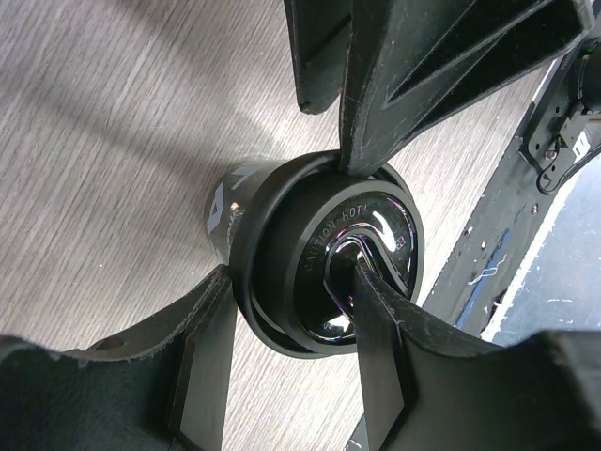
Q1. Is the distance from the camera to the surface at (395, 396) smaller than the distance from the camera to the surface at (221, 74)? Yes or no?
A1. Yes

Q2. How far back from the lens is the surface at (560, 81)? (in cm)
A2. Approx. 33.4 cm

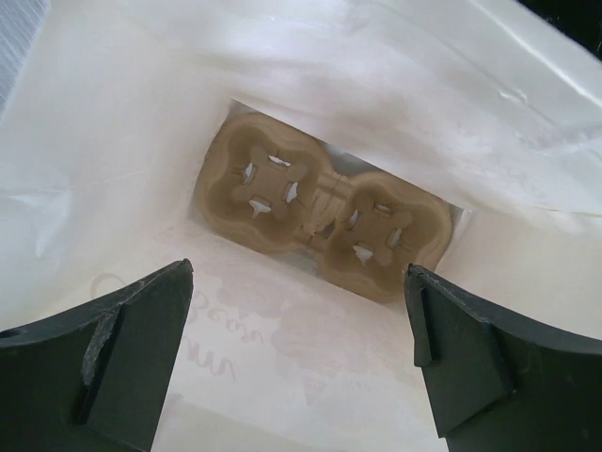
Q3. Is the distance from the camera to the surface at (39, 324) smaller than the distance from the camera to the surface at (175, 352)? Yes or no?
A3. Yes

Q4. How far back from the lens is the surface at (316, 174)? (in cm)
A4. Approx. 31.9 cm

